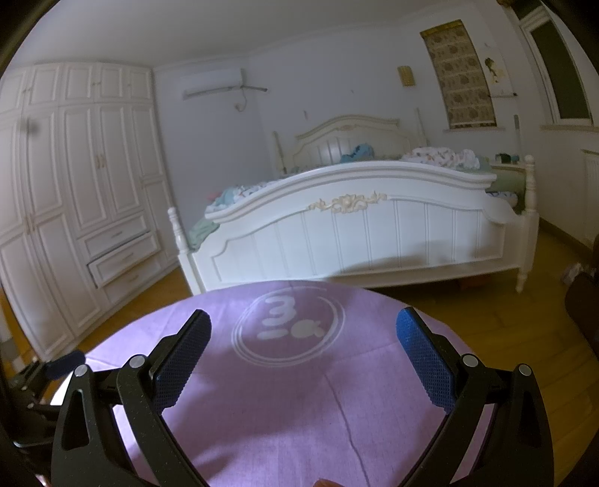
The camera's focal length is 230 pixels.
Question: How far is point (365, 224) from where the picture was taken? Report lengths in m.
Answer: I'd say 0.962 meters.

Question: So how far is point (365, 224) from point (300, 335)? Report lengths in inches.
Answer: They're about 30.5 inches apart.

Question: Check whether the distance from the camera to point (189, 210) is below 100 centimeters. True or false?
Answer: False.

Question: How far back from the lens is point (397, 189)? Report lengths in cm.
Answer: It's about 86.4 centimeters away.

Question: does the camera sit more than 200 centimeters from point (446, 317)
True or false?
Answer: False.

